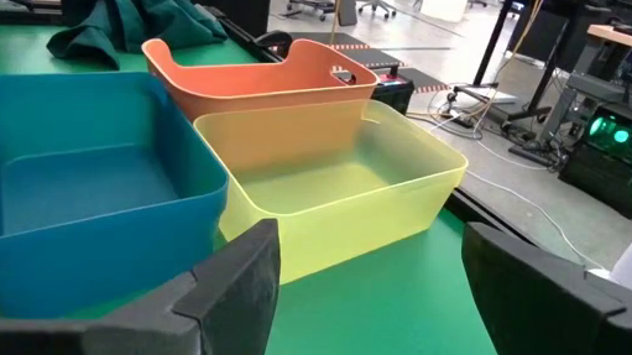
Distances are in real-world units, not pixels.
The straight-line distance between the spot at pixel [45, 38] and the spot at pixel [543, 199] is 2.17 meters.
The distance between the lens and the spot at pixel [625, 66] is 1.93 meters.
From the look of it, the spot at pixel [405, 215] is 0.31 meters from the camera.
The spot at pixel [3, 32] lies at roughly 0.57 meters from the camera.
